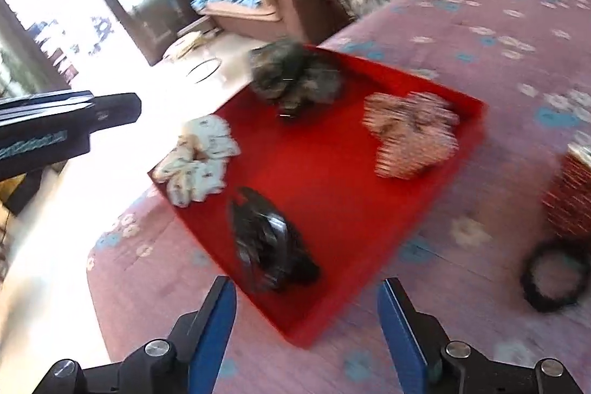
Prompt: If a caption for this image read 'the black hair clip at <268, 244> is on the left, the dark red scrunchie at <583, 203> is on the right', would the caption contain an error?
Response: no

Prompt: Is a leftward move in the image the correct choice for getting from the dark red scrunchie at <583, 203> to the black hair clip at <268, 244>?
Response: yes

